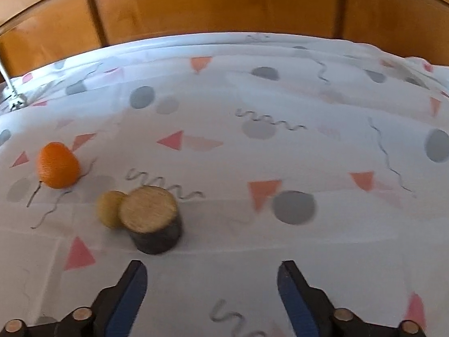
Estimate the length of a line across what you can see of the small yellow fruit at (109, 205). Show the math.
Physical span: about 2.4 cm
Opposite edges: (107, 227), (112, 190)
Span in the image = sqrt((112 - 107)^2 + (227 - 190)^2) = 37 px
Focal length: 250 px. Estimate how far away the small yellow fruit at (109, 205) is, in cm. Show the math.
Distance from the camera = focal length * physical span / span in the image = 250 * 2.4 / 37 = 16.2 cm
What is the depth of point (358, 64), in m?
0.276
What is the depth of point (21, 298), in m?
0.128
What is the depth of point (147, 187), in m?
0.150
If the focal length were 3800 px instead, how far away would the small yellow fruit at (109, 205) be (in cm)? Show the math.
Distance from the camera = focal length * physical span / span in the image = 3800 * 2.4 / 37 = 246.5 cm
